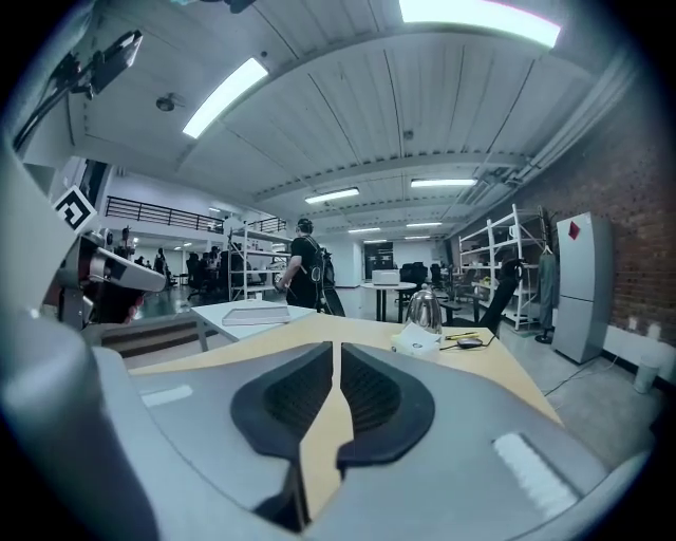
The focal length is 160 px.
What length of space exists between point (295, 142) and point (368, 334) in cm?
253.3

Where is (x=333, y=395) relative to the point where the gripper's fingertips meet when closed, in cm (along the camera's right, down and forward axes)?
(-0.8, 25.7, 21.6)

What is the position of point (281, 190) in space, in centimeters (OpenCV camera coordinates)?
(-124.1, -161.9, 312.9)

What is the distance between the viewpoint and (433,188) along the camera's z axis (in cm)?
315.6

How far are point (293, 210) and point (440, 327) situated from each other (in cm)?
487.1

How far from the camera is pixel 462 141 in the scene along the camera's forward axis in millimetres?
1615

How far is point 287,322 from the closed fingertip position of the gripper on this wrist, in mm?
826

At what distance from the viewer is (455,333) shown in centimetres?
58.2

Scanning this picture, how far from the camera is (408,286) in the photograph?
7.699 feet

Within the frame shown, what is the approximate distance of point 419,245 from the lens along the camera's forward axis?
202.16 inches

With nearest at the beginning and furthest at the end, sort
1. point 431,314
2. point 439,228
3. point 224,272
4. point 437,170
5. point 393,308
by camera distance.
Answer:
point 431,314 → point 437,170 → point 224,272 → point 393,308 → point 439,228

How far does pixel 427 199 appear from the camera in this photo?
3.689 m

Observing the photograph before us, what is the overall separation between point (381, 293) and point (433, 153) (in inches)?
99.54

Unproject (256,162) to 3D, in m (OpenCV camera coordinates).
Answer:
(-1.408, -1.761, 2.248)

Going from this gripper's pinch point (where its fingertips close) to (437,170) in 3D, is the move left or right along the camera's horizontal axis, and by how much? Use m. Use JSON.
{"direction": "right", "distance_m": 1.822}

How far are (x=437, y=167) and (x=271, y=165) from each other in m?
2.854

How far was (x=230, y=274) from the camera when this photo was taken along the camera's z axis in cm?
300.4

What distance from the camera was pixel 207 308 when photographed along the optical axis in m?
1.002

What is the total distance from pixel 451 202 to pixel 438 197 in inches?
14.26

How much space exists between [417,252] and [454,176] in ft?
9.674

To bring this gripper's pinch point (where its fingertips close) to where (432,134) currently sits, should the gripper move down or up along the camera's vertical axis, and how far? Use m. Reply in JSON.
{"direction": "up", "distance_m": 1.855}

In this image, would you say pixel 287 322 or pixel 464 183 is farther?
pixel 464 183

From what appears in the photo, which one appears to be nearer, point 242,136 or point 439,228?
point 242,136

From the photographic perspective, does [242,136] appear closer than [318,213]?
Yes

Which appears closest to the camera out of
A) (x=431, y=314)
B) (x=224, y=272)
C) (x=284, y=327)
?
(x=431, y=314)

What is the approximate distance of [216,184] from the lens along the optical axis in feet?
8.391

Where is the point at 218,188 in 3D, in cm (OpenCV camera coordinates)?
(-248.3, -159.3, 262.6)
